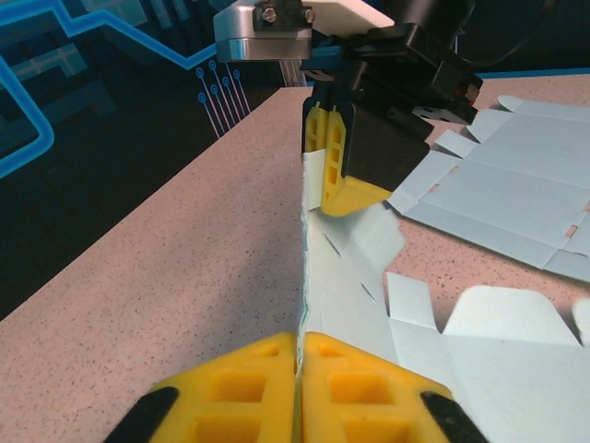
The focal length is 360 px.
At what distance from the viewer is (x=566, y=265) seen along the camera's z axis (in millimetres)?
310

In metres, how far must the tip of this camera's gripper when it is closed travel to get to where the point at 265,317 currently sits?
0.266

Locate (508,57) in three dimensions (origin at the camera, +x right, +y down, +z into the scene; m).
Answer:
(0.384, -0.294, 0.639)

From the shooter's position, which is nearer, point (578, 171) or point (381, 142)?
point (381, 142)

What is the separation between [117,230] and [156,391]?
53.7 centimetres

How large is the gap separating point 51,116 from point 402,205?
1.504 ft

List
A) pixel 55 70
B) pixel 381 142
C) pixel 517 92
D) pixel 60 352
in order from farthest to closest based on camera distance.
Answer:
pixel 517 92
pixel 55 70
pixel 60 352
pixel 381 142

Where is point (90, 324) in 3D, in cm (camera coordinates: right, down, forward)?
(-23.0, 11.6, 40.0)

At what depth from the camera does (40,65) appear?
44.1cm

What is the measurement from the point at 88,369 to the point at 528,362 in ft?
1.261

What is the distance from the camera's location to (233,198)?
0.529 meters

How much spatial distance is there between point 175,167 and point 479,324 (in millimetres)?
536

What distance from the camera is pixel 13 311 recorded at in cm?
45.1

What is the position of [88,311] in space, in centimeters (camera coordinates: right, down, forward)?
(-24.1, 10.6, 41.7)

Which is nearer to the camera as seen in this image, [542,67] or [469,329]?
[469,329]

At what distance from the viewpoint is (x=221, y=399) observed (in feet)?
0.234

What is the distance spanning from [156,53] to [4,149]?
268 mm

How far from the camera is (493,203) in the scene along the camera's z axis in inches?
15.40

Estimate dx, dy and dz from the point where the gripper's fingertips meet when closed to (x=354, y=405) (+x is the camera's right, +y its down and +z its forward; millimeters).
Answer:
(9, -4, -34)

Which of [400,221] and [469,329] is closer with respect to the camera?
[469,329]

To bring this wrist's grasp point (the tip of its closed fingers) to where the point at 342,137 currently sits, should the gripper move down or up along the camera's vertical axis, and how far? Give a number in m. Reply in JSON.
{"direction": "up", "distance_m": 0.079}

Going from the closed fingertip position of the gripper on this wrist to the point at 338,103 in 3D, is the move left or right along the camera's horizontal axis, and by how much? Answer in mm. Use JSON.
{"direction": "right", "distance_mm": 22}

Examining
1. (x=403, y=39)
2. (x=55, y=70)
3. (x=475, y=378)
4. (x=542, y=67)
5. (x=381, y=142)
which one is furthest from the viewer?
(x=542, y=67)

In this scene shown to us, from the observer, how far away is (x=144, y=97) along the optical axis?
0.566 metres

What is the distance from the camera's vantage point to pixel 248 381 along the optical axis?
0.232 ft

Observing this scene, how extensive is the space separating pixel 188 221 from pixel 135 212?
11.5 cm

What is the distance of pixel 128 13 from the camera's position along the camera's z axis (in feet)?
1.722
